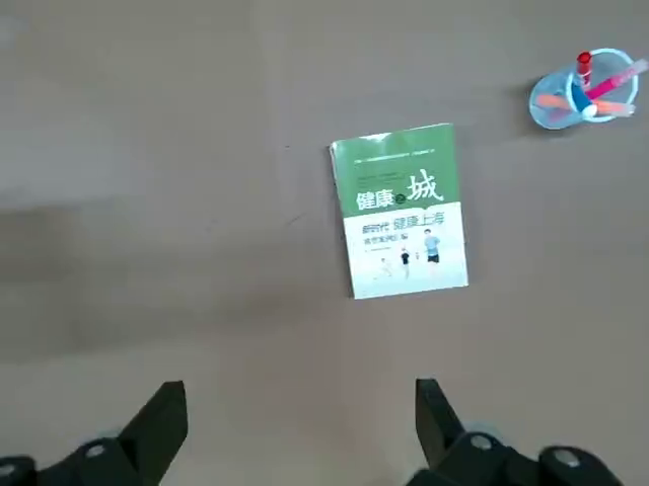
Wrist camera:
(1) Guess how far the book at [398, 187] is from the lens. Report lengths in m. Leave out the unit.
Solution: 0.574
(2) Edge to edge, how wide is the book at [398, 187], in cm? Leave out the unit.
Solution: 17.5
